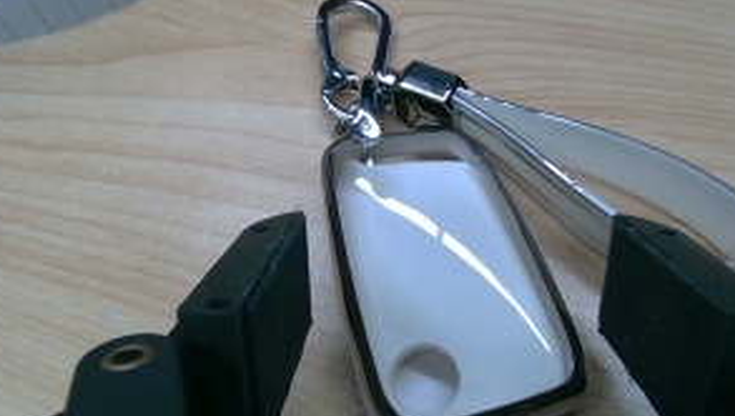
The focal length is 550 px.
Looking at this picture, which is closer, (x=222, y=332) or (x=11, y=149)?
(x=222, y=332)

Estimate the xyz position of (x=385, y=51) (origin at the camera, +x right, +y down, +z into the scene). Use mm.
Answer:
(5, -43, 154)

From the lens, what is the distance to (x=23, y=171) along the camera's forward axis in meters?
0.149

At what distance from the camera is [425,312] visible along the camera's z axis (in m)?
0.101

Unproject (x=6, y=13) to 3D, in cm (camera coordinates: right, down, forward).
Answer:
(-10.5, -5.6, 17.0)

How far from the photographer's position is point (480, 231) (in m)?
0.110

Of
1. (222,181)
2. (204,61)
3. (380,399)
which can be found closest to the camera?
(380,399)

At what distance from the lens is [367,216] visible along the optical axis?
4.43 inches

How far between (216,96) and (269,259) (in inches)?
3.53

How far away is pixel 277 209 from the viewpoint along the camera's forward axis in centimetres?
13.4

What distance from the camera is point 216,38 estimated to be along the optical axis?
0.169 meters

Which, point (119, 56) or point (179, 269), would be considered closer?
point (179, 269)

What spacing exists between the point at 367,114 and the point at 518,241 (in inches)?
1.93

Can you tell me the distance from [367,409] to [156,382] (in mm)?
46

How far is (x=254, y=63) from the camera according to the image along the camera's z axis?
0.162 m

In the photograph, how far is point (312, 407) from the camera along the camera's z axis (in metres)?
0.108

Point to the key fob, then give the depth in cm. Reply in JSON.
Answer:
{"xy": [447, 299], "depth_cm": 10.3}

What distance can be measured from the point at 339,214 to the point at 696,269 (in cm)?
6.5
